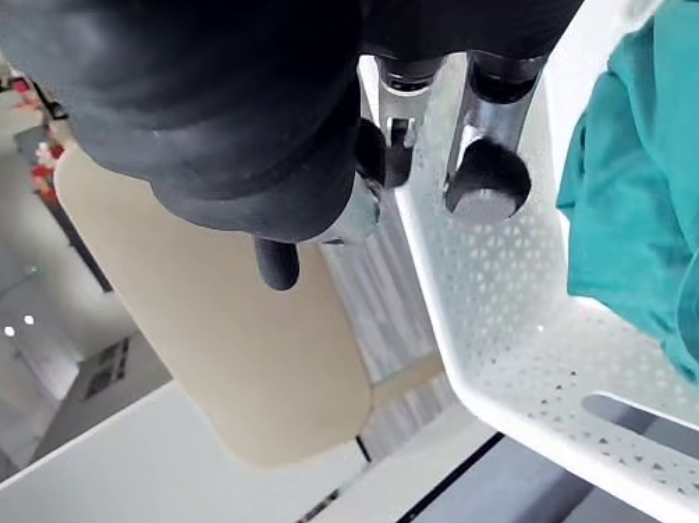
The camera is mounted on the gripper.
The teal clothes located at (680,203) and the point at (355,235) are 17.6 cm apart.
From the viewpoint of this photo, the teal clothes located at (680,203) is 20.1 cm away.
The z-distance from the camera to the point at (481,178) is 11.7 cm.
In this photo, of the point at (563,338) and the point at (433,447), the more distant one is the point at (433,447).
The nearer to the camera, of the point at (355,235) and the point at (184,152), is the point at (184,152).
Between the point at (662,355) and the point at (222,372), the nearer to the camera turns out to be the point at (662,355).
